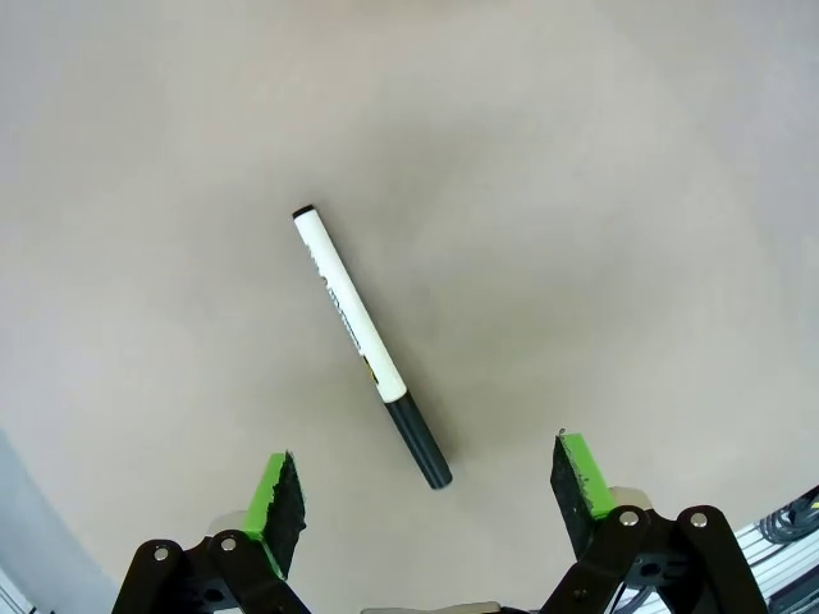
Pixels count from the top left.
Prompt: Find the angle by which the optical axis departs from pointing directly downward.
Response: Approx. 18°

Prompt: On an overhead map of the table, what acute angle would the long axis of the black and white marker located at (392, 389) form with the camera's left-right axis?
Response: Approx. 64°

